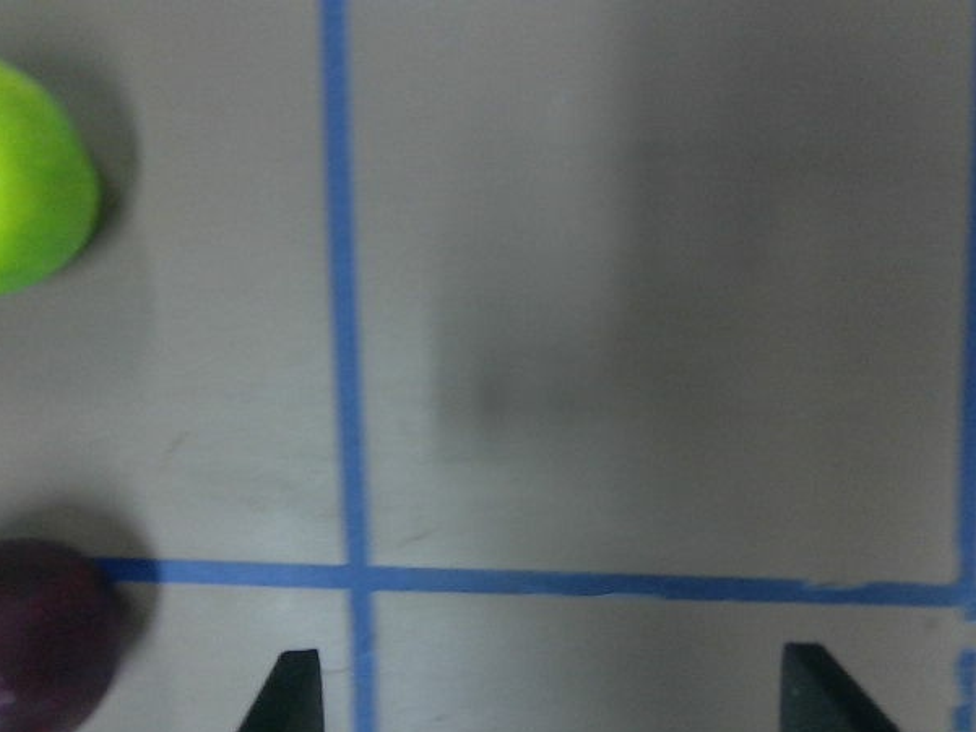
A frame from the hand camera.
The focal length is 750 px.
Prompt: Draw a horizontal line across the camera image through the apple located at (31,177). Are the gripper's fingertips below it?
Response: Yes.

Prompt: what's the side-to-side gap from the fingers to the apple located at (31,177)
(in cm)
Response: Something like 16.4 centimetres to the left.

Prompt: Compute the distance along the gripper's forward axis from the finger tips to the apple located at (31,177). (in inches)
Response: 4.0 inches along the approach axis.

